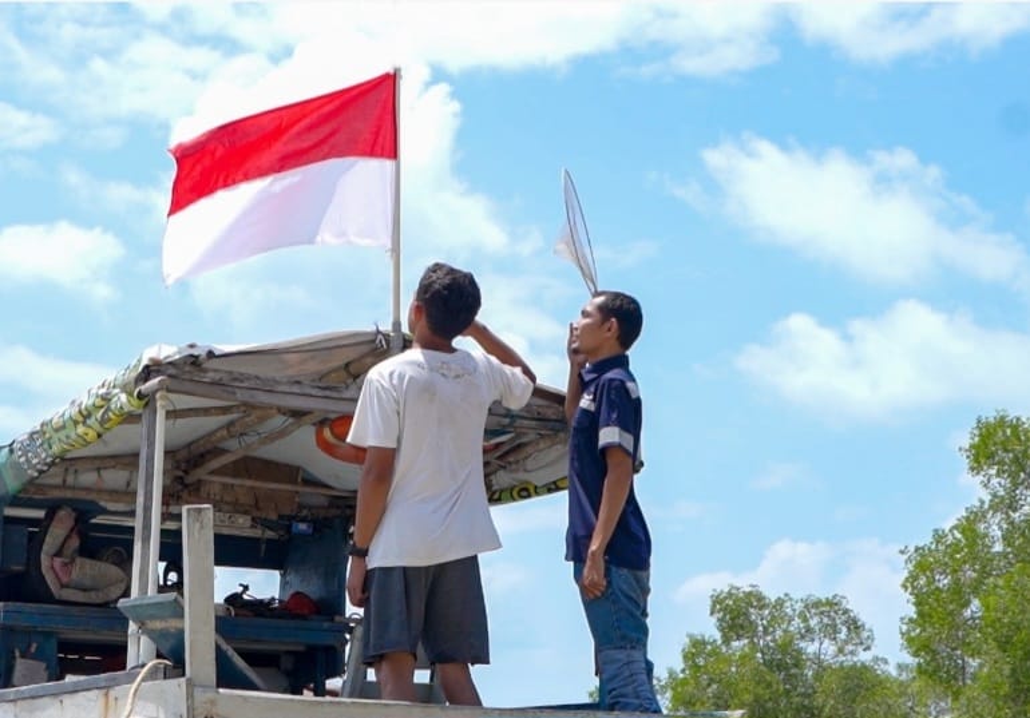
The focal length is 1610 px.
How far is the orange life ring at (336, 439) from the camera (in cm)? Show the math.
Opposite edges: (318, 449), (365, 449)
Real size ≈ 22.1 cm
Size in the image = 365 − 318 = 47 px
Distance = focal length × real size ÷ size in the image = 1610 × 22.1 ÷ 47 = 757.0 cm
